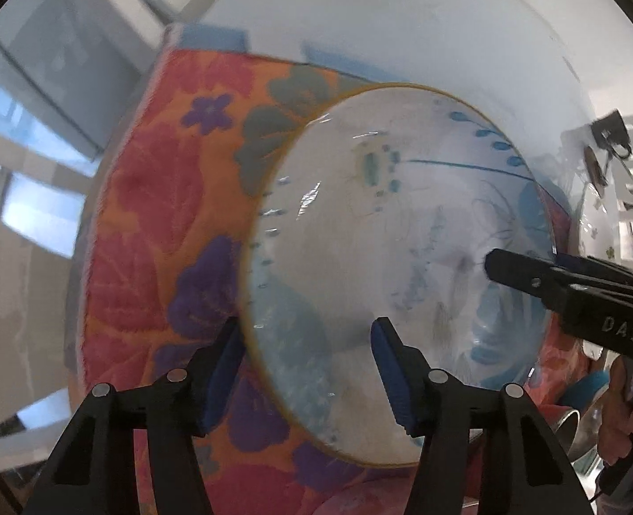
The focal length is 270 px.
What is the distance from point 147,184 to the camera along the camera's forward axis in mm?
108

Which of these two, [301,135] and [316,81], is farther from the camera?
[316,81]

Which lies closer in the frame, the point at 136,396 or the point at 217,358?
the point at 136,396

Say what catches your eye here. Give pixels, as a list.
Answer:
- metal pot (580, 437)

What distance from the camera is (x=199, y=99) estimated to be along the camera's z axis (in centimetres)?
11.6

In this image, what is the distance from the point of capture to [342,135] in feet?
0.361

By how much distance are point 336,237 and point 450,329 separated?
0.281ft

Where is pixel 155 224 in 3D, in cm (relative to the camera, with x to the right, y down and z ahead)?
(-7.4, -1.5, 10.9)

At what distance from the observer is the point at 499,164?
13.5 centimetres

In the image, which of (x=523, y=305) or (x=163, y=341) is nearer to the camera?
(x=163, y=341)

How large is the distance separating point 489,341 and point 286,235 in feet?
0.467

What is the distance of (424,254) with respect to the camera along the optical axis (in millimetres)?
136

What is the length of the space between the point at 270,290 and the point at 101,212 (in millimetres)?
95

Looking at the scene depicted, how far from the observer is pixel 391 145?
12.5 centimetres

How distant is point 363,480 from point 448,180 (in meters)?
0.191

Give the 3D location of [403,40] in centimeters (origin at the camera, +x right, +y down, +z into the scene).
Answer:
(7.4, -17.7, 16.3)

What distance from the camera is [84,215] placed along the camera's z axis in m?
0.104

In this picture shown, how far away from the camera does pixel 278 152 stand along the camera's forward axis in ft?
0.411
